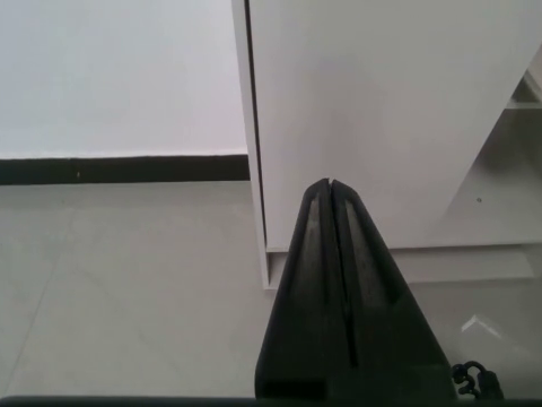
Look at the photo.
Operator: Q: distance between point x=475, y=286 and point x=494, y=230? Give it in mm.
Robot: 163mm
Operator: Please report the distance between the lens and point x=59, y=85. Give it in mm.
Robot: 684mm
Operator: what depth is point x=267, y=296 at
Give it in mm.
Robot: 698mm
